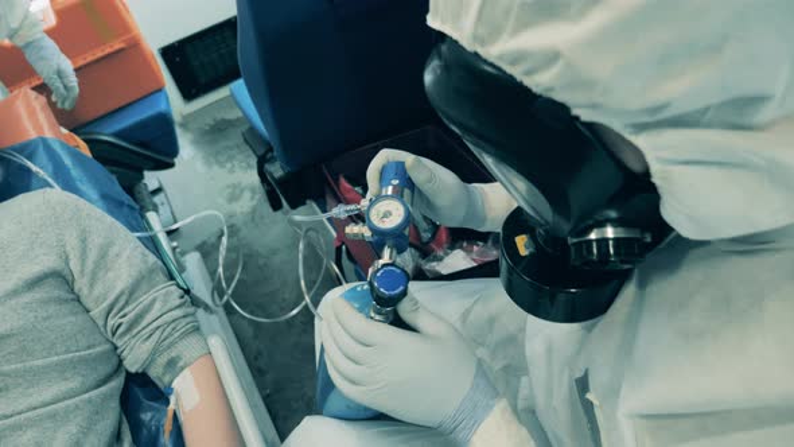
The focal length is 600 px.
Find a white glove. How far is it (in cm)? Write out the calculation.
Pixel: (446, 193)
Opposite edges: (370, 163), (506, 217)
Apparent size = sqrt((506 - 370)^2 + (217 - 163)^2) = 146 px
Actual size: about 20.8 cm
Depth = focal length * actual size / apparent size = 600 * 20.8 / 146 = 85.5 cm
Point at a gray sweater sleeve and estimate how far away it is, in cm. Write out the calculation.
Pixel: (127, 291)
Opposite edges: (51, 191), (183, 369)
Apparent size = sqrt((183 - 51)^2 + (369 - 191)^2) = 222 px
Actual size: about 34.7 cm
Depth = focal length * actual size / apparent size = 600 * 34.7 / 222 = 93.8 cm
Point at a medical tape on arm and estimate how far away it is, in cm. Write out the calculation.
Pixel: (186, 393)
Opposite edges: (183, 418), (185, 370)
Apparent size = sqrt((185 - 183)^2 + (418 - 370)^2) = 48 px
Actual size: about 7.3 cm
Depth = focal length * actual size / apparent size = 600 * 7.3 / 48 = 91.2 cm
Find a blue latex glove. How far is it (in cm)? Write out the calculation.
Pixel: (53, 70)
Opposite edges: (34, 39), (73, 108)
Apparent size = sqrt((73 - 34)^2 + (108 - 39)^2) = 79 px
Actual size: about 15.7 cm
Depth = focal length * actual size / apparent size = 600 * 15.7 / 79 = 119.2 cm
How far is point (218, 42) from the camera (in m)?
1.766
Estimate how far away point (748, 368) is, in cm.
51.6
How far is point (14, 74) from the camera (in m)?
1.279
